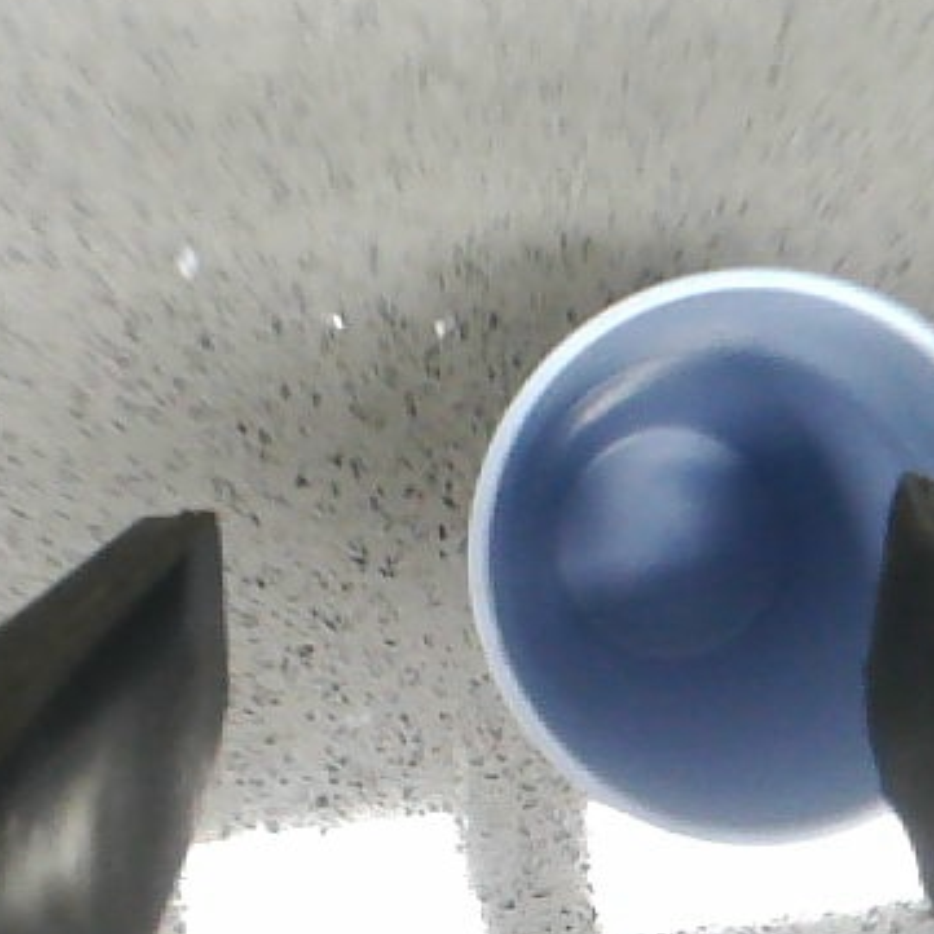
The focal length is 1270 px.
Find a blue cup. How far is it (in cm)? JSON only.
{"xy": [686, 482], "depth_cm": 27.2}
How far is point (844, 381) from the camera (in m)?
0.213
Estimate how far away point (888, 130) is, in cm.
29.0
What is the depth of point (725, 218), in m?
0.286
